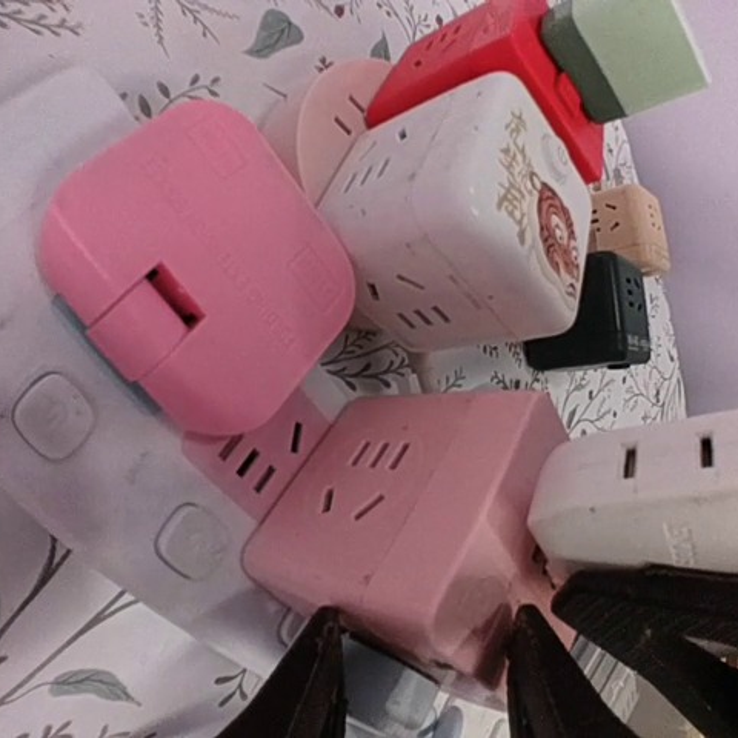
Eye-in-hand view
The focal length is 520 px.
Question: If I drag the pink cube socket straight away from the black adapter, which way does it move in the image, left or right? Answer in JSON.
Answer: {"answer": "left"}

Question: In the picture, if the pink cube socket slid a little to the right, would the sideways gap between the pink cube socket and the black adapter widen? Answer in JSON.
Answer: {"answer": "no"}

Question: Comparing closeness to the camera, which of these claims is accurate: the white plug is nearer or the black adapter is nearer? Answer in JSON.
Answer: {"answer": "the white plug is nearer"}

Question: Which side of centre, right or left, is the only one the white plug is present in? Answer in JSON.
Answer: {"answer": "right"}

